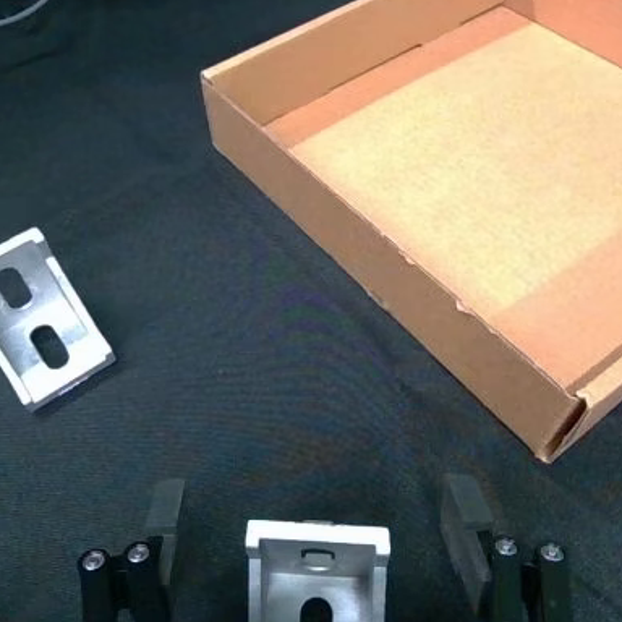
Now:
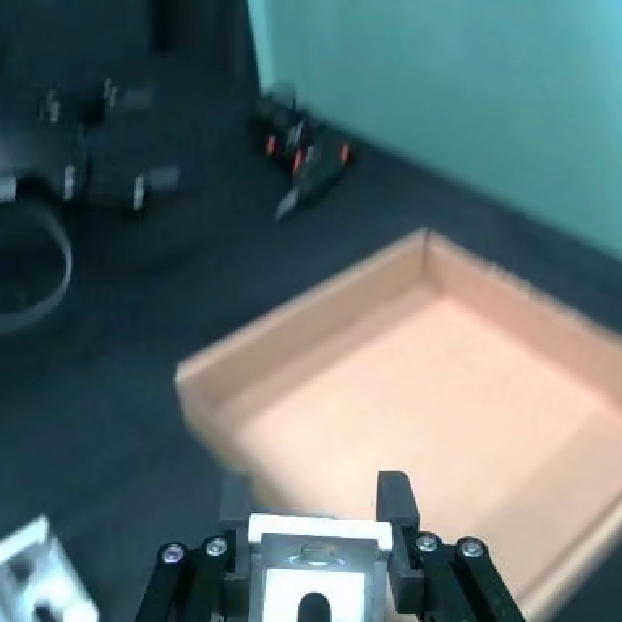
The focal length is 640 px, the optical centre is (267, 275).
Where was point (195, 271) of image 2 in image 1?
out of view
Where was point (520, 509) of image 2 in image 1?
out of view
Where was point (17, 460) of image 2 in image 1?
[8, 183]
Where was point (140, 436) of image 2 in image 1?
[157, 159]
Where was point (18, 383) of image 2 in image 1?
[8, 103]
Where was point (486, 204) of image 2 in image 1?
out of view
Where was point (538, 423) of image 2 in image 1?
out of view
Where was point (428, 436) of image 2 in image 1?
[516, 164]
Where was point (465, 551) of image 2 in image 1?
on the gripper
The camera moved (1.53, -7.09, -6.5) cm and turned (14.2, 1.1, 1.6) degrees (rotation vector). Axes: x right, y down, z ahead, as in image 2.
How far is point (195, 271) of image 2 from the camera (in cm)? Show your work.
Same point in image 1: out of view, so can't triangulate
Estimated depth ≈ 48.7 cm
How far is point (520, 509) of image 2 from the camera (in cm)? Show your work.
Same point in image 1: out of view, so can't triangulate
Estimated depth ≈ 31.7 cm
